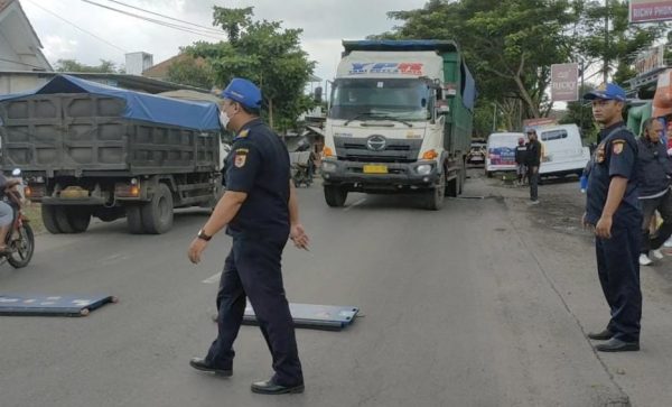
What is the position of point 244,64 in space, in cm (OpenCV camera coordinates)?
(-360, -548, 2748)

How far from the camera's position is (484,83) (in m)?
37.6

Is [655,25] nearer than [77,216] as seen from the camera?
No

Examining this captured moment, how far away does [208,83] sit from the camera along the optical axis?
43.6 metres

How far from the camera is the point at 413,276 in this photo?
8.03m

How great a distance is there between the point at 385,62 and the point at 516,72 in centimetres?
2312

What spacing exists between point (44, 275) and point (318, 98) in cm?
1110

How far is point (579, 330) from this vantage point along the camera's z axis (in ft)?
19.0

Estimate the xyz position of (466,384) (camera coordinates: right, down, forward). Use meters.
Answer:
(0.84, 1.17, 4.50)

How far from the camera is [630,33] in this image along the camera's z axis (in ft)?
110

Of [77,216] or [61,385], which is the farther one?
[77,216]

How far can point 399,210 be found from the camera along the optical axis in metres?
14.9

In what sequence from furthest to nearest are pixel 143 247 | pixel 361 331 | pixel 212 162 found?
pixel 212 162 → pixel 143 247 → pixel 361 331

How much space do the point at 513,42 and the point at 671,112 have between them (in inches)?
958

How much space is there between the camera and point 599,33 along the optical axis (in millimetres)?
33625

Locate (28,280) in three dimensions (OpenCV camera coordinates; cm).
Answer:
(-347, 87, 787)

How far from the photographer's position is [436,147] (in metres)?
14.2

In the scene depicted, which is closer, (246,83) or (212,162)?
(246,83)

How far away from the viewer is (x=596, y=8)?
3338cm

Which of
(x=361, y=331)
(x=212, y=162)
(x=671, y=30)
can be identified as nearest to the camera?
(x=361, y=331)

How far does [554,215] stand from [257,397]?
11559 millimetres

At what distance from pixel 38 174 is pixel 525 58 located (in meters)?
27.6

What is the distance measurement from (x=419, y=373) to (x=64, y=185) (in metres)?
8.37
